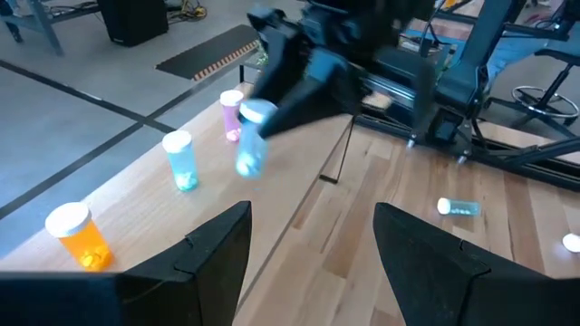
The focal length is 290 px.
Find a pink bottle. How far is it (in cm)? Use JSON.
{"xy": [232, 96], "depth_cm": 35.1}
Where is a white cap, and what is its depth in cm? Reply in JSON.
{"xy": [67, 221], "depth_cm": 20.7}
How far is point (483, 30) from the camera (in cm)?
51.0
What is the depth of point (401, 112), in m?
0.227
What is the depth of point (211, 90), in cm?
238.2
